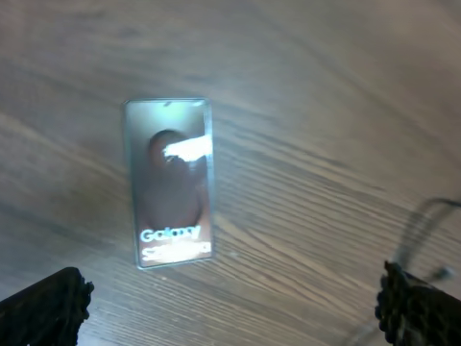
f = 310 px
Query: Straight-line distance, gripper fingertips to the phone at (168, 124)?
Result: 226 mm.
